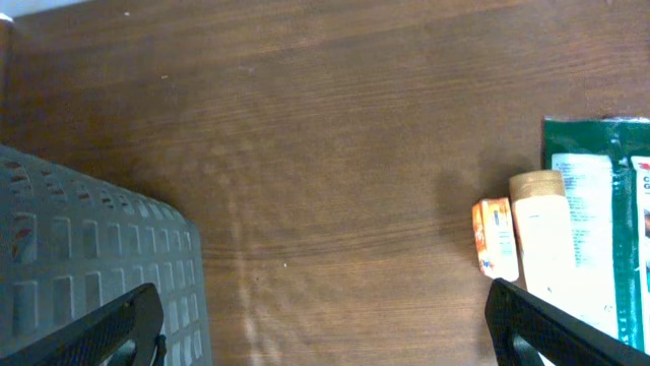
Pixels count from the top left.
**Current distance from fingertips to the grey perforated basket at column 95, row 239?
(A) 37.2 cm
(B) 20.1 cm**
B

**Depth of the orange box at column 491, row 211 from the viewer?
(A) 61.0 cm
(B) 31.4 cm**
B

**Compute the lateral displacement of the orange box from the center of the fingertips.
(A) right by 15.8 cm
(B) left by 15.8 cm**
A

